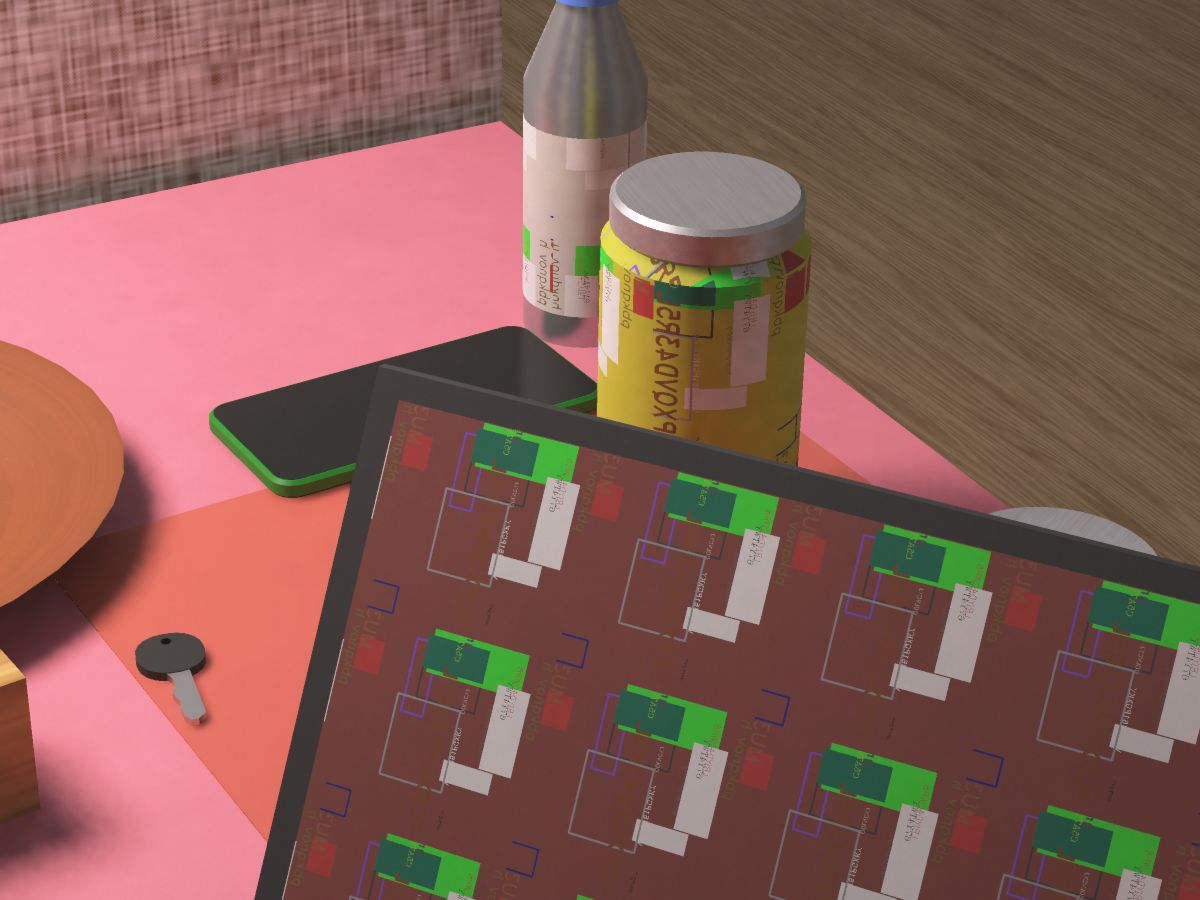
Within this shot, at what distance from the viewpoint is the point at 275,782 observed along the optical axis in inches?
35.20

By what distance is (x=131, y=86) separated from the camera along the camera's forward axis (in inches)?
50.70

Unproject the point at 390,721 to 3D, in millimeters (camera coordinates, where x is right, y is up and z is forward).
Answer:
(-60, -78, 764)

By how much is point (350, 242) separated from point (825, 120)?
1.828m

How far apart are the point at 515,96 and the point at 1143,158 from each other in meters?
0.712

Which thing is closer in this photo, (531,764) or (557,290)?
(531,764)

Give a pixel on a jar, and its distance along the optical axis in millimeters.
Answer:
(706,302), 938 millimeters

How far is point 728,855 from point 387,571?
5.06 inches

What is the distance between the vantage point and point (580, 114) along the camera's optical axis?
1.110 metres

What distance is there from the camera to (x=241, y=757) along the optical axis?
2.971ft

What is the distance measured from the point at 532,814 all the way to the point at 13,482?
1.230 feet

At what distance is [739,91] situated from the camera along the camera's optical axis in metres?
3.089

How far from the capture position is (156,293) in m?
1.204

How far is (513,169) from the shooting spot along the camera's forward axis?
1327mm

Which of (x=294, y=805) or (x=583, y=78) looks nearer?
(x=294, y=805)

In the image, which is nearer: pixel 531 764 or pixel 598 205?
pixel 531 764

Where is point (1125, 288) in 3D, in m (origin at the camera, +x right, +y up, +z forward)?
(0.525, 0.161, 2.668)

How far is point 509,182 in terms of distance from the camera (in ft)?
4.309
